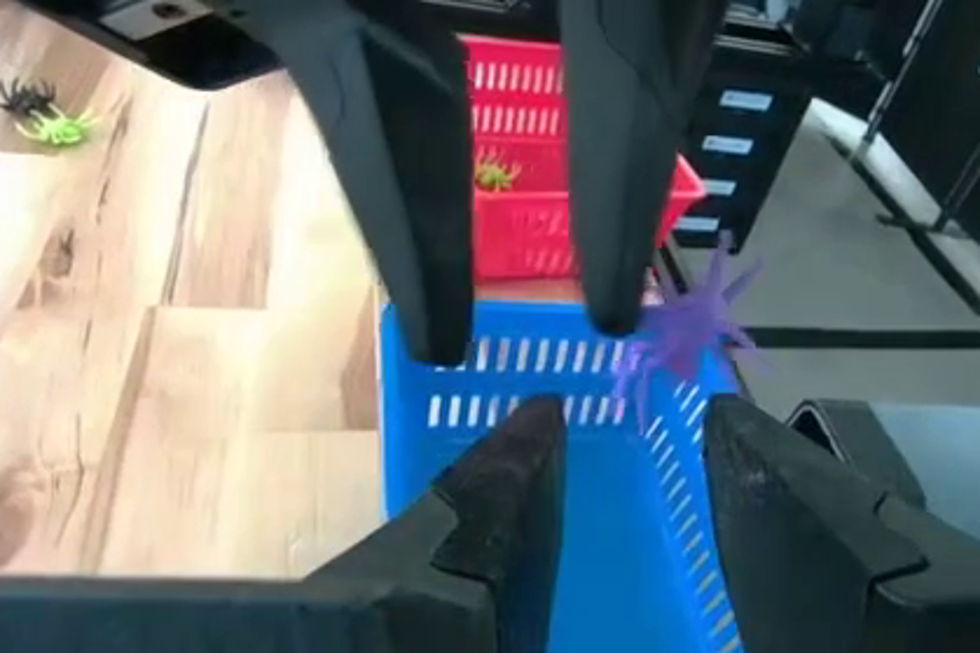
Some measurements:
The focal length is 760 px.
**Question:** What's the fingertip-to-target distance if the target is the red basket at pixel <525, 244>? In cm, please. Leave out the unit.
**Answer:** 23.7

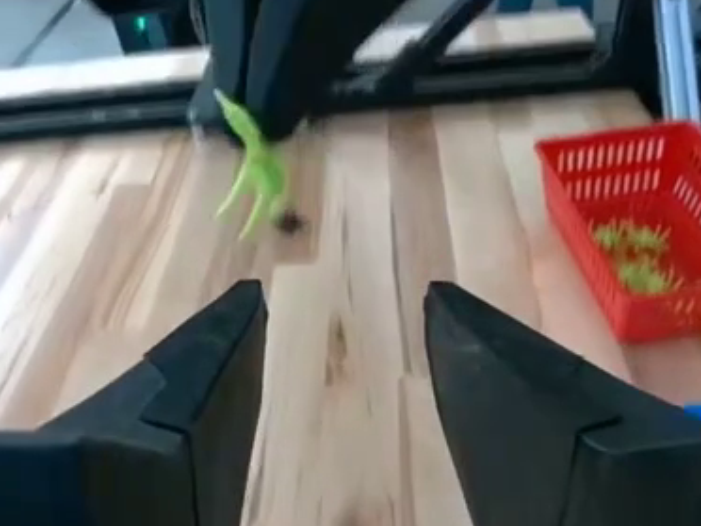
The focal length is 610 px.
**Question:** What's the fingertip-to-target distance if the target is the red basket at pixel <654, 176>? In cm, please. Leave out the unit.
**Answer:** 42.6

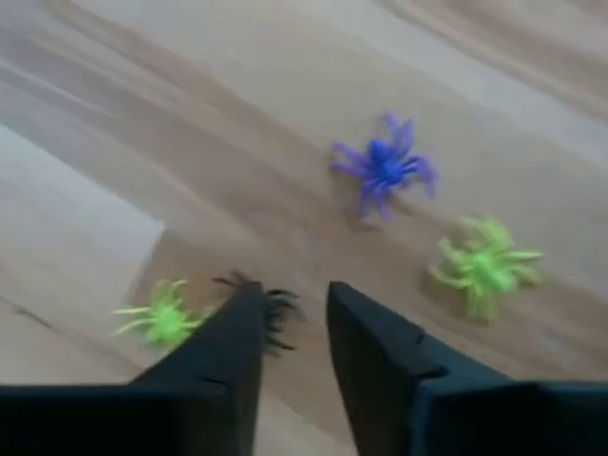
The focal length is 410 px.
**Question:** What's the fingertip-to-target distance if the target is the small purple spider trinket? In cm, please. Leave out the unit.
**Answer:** 5.6

